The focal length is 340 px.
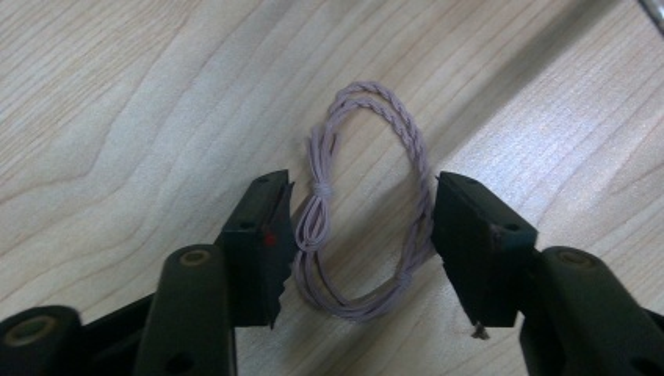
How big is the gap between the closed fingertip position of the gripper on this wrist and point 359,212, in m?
0.006

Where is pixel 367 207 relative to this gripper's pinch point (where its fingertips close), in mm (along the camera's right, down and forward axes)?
(2, -1, -6)

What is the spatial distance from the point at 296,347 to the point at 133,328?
2.18 inches

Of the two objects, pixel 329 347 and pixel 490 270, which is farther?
pixel 329 347

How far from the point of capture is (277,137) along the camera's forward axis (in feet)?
0.355

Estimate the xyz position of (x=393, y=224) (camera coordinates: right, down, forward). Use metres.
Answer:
(0.020, 0.012, 0.108)

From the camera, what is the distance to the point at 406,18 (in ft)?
0.354

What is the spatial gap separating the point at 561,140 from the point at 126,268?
0.477 feet

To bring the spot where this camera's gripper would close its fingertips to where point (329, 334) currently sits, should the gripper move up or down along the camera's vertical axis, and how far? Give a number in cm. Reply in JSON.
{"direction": "down", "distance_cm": 3.9}

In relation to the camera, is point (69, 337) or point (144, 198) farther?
point (144, 198)

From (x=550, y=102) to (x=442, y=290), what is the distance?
6.9 centimetres

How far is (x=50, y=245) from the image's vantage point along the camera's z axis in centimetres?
10.8

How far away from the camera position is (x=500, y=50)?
0.354 feet

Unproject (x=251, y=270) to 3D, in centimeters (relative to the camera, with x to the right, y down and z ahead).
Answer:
(-1.7, 1.7, 7.1)

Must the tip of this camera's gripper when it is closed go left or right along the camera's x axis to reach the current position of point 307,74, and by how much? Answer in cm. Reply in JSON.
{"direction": "left", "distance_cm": 1.7}

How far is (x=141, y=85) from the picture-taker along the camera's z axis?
4.25 inches

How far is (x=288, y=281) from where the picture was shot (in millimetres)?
108

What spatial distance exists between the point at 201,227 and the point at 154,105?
42 millimetres

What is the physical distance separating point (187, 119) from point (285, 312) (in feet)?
0.226

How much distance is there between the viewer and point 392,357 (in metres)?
0.108

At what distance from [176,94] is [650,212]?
156mm

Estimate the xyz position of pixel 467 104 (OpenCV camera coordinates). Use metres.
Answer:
(0.043, -0.027, 0.108)

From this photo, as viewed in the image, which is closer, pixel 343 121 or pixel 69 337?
pixel 69 337

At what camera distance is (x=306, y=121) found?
10.8 cm

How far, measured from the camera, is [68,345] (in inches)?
2.08
